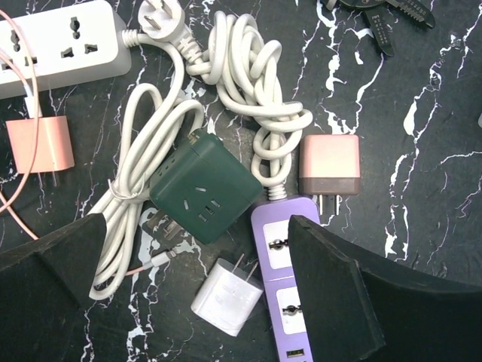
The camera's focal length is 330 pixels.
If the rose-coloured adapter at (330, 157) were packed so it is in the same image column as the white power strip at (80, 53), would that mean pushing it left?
yes

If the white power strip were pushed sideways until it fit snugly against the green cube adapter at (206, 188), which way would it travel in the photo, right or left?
right

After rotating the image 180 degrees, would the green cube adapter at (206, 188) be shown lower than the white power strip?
no

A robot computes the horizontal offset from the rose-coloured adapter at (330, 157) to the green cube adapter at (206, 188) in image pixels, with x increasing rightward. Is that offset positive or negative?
negative

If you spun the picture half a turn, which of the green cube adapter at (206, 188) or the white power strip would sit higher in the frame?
the green cube adapter

